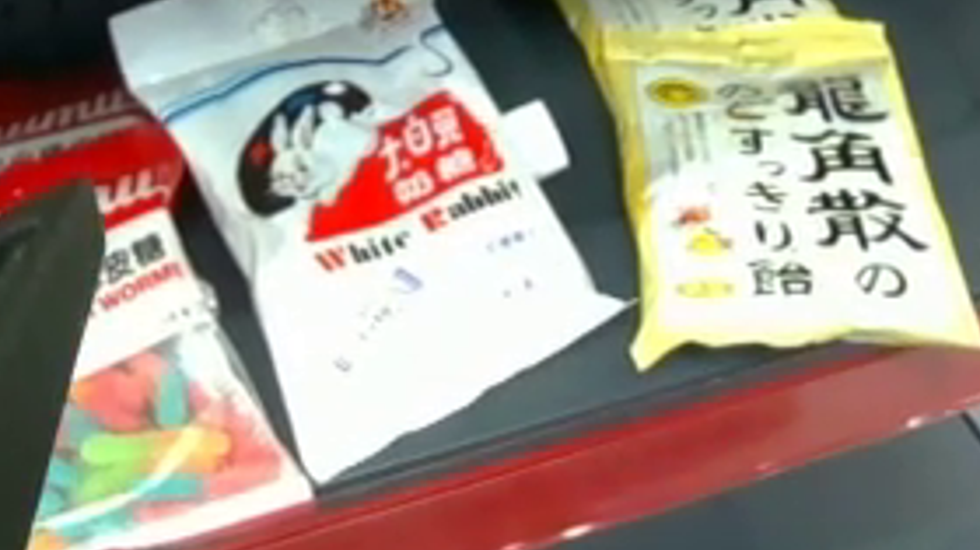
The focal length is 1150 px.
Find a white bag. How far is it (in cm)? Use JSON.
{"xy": [302, 75], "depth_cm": 46.9}
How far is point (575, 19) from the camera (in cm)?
55.6
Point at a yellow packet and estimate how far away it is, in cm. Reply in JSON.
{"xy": [792, 236], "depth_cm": 44.3}
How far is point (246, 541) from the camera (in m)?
0.391
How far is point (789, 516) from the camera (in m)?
0.805
